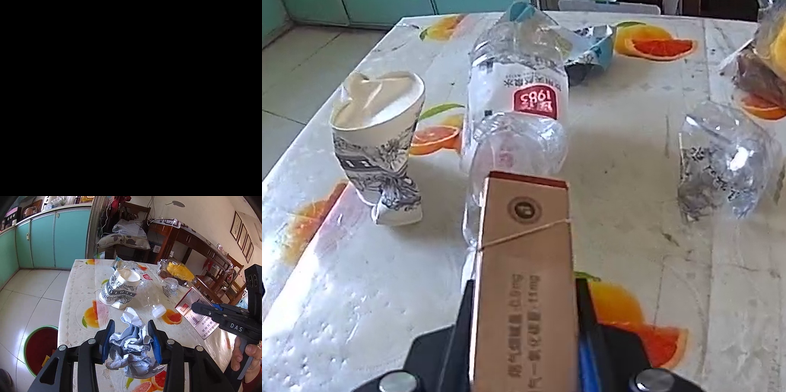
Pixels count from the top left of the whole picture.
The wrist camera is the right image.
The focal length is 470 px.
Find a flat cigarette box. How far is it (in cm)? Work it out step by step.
Pixel: (527, 346)
Edge pixels: (471, 351), (578, 351)
Apparent size = 578 − 471 = 107 px
True size ≈ 2.2 cm
Depth = focal length × true size ÷ apparent size = 470 × 2.2 ÷ 107 = 9.7 cm
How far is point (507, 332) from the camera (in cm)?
9.6
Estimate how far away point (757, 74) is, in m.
0.277
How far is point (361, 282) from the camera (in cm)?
23.5
